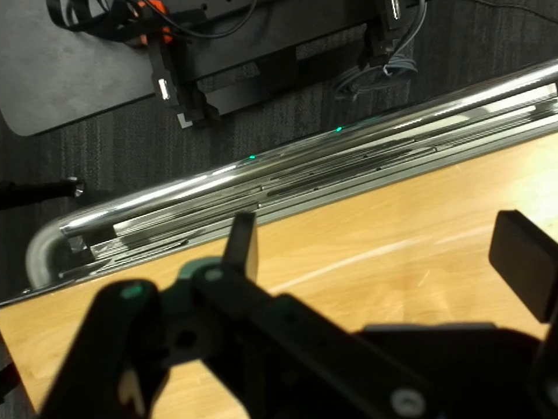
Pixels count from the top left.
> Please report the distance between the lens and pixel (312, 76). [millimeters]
~1237 millimeters
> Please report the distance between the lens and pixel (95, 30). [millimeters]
~412 millimeters
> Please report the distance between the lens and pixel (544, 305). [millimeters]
~124 millimeters
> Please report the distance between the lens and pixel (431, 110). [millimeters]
~398 millimeters
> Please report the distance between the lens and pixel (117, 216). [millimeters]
~435 millimeters
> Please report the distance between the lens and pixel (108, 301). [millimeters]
~104 millimeters
